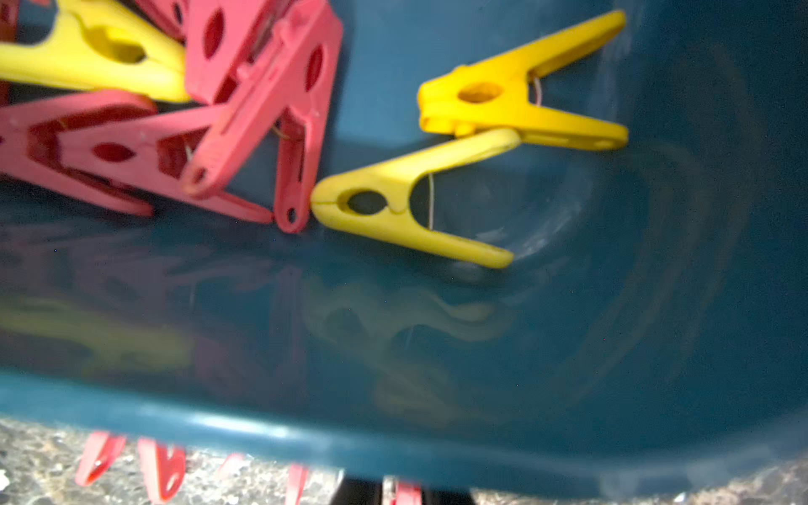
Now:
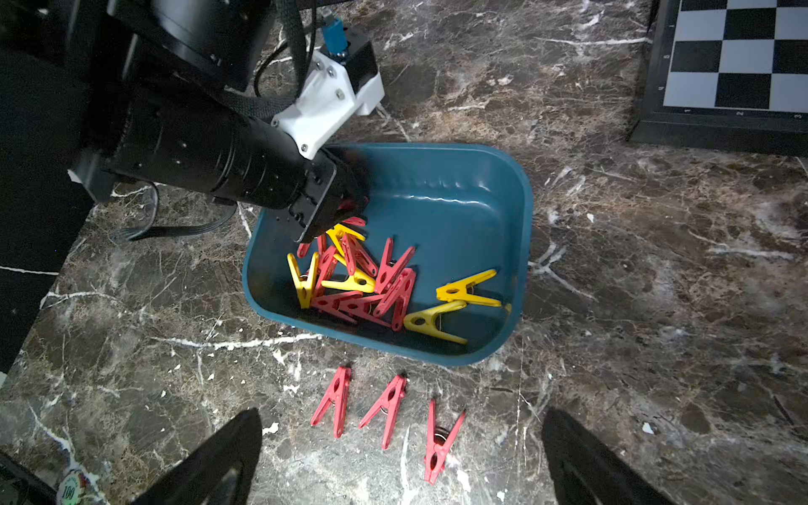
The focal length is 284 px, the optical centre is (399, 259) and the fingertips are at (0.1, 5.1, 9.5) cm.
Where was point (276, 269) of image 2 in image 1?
out of view
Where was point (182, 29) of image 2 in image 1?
out of view
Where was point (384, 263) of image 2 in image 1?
out of view
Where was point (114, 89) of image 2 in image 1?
out of view
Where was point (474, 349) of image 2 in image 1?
[533, 280]
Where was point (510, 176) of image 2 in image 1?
out of view
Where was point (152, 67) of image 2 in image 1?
out of view
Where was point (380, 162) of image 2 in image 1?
out of view
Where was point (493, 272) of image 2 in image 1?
[612, 25]
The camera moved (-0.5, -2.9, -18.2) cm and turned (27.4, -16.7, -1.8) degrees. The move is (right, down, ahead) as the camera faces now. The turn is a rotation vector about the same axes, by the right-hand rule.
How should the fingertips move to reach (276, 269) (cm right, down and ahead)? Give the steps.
Same point in image 1: out of view, so can't triangulate
Estimated depth ≈ 29.9 cm
Right of the camera = (x - centre x) * depth / focal length = (276 - 399) * 29.9 / 284 = -12.9 cm
Down from the camera = (y - centre y) * depth / focal length = (269 - 259) * 29.9 / 284 = 1.1 cm
Offset = (right, down, depth) - fingertips = (-12.9, 1.1, 29.9) - (0.1, 5.1, 9.5) = (-13.0, -4.0, 20.4) cm
Between the fingers? no
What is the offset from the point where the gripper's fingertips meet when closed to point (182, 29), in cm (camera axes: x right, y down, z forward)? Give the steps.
Same point in image 1: out of view, so can't triangulate
Estimated depth ≈ 12.5 cm
Right of the camera ≈ -9.6 cm
Down from the camera ≈ -9.5 cm
Offset = (right, down, depth) - fingertips = (-9.6, -9.5, 12.5) - (0.1, 5.1, 9.5) = (-9.7, -14.6, 3.0) cm
Between the fingers? no
